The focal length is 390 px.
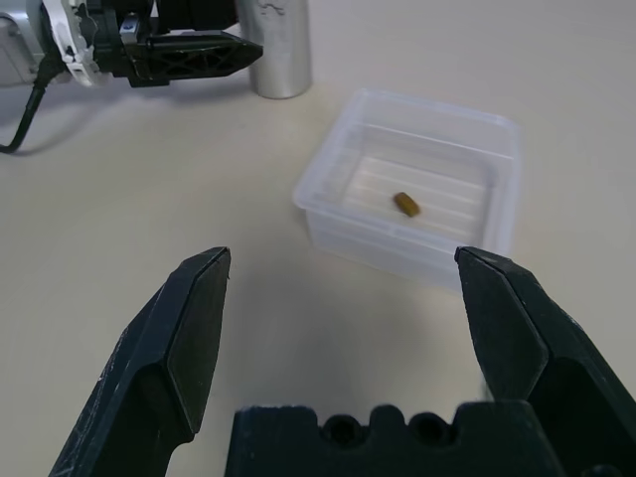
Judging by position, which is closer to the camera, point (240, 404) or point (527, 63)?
point (240, 404)

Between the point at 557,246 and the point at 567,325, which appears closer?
the point at 567,325

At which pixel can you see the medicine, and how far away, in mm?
(404, 204), 236 mm

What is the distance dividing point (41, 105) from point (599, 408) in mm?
422

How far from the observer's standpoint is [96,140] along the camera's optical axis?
0.304 m

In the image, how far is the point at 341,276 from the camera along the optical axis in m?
0.215

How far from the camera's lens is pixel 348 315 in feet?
0.660

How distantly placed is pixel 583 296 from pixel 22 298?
30.5 cm

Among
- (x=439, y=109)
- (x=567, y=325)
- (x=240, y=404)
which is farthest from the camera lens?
(x=439, y=109)

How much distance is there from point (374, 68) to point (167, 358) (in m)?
0.325

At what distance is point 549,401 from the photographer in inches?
3.10

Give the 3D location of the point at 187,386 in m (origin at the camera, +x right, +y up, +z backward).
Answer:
(-0.027, -0.032, -0.084)

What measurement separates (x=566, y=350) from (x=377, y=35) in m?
0.369

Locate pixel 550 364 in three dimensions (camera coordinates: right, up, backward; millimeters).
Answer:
(46, -25, -75)

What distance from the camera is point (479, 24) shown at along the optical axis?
1.222ft

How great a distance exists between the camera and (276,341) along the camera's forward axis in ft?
0.640

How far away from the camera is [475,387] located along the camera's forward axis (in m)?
0.175

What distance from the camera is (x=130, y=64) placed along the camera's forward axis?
27.6cm
